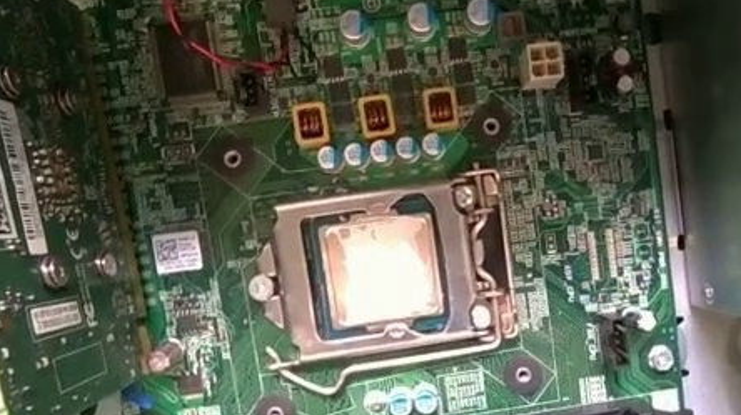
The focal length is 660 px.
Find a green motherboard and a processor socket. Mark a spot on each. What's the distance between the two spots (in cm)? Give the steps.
Green motherboard: pixel (393, 95), depth: about 18.9 cm
Processor socket: pixel (374, 275), depth: about 18.9 cm
Gap in the image plane: about 5.2 cm
Depth gap = 18.9 - 18.9 = 0.0 cm
Total distance = sqrt(gap in the image plane^2 + depth gap^2) = sqrt(5.2^2 + 0.0^2) = 5.2 cm
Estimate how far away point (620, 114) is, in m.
0.197
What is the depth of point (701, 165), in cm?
19.2
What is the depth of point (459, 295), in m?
0.193
